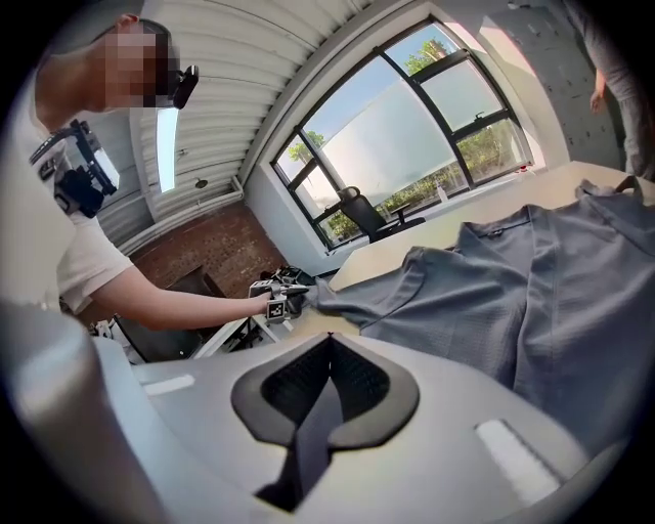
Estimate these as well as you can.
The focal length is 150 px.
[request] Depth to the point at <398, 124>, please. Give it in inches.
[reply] 57.9 inches
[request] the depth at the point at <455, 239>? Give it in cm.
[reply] 30.9 centimeters
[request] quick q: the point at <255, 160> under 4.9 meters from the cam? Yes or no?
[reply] yes
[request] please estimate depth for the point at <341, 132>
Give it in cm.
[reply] 184.5 centimeters
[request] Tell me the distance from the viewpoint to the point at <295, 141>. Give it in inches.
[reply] 86.9 inches
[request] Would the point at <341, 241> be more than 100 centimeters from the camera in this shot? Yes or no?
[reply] yes
